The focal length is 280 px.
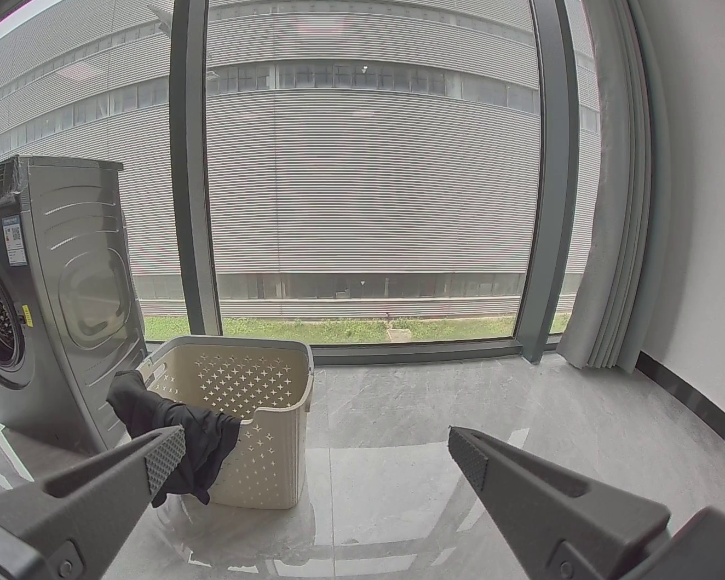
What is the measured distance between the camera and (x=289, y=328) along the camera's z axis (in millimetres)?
1197

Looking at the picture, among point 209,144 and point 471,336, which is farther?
point 471,336

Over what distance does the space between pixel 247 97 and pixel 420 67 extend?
669 mm

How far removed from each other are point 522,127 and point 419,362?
1.132 metres

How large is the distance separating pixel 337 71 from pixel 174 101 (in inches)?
23.22

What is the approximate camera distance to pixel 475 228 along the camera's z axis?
3.912 ft

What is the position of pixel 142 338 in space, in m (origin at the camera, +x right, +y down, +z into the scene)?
(-0.755, 0.176, 0.794)

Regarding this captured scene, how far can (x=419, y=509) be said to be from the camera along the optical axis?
60.1 centimetres

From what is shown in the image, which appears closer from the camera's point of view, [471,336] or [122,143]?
[122,143]

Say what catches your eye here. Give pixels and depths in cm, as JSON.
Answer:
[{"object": "dark grey washing machine", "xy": [72, 271], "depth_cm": 46.9}, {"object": "black garment", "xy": [205, 445], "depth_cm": 40.4}, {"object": "cream laundry basket", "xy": [264, 457], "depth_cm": 47.9}]

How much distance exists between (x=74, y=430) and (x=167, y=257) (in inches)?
28.92

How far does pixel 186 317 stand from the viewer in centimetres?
108.0

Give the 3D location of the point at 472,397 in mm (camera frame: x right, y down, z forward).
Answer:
(429, 406, 1044)

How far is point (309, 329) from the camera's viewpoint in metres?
1.213

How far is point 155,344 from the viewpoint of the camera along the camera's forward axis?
3.561 feet

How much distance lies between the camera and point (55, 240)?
40.6 cm

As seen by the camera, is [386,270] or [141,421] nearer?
[141,421]

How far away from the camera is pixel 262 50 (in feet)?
2.638
